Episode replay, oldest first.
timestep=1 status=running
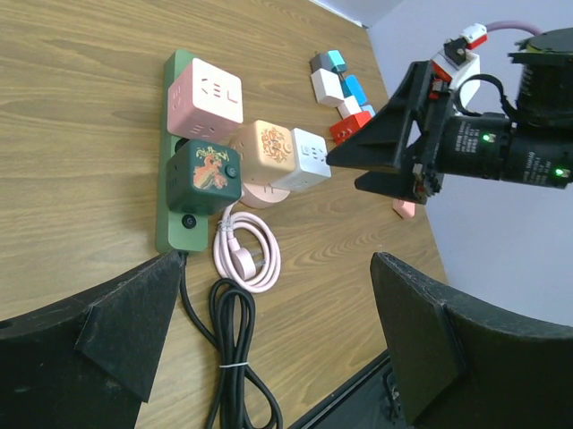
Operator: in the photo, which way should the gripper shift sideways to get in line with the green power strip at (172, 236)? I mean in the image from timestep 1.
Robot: left
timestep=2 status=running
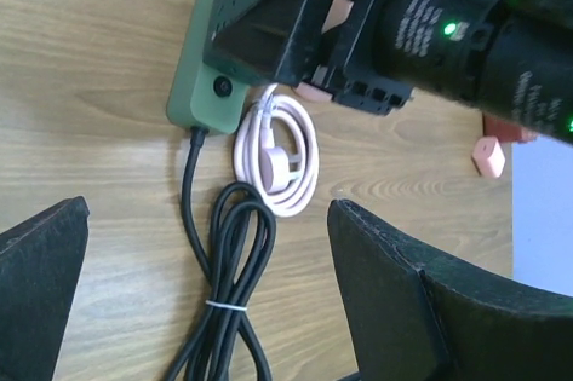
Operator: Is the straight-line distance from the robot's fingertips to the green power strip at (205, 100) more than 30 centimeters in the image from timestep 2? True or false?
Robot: false
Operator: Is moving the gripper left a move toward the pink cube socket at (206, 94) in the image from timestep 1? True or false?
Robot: true
